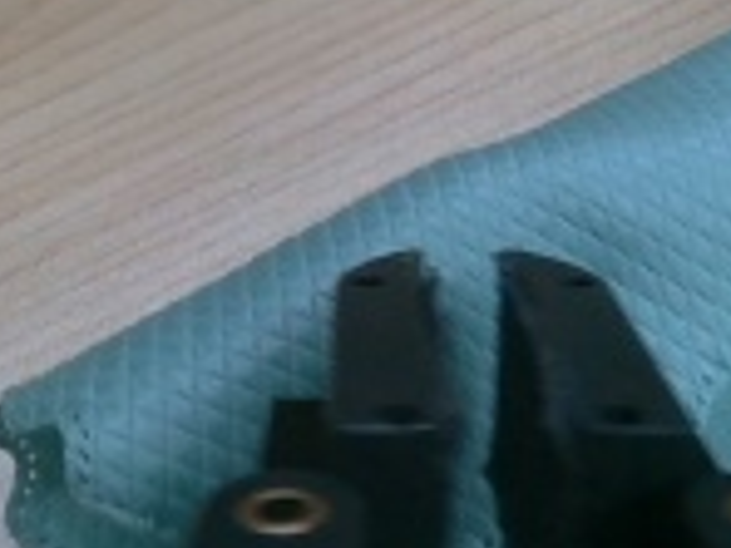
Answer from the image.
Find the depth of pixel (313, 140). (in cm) Roughly 15.2 cm
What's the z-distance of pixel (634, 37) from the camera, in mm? Roughly 168 mm
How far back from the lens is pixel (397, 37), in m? Roughly 0.163 m
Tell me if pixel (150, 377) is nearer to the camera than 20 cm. Yep
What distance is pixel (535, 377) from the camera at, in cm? Roughly 8.3 cm
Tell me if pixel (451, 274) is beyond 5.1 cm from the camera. Yep
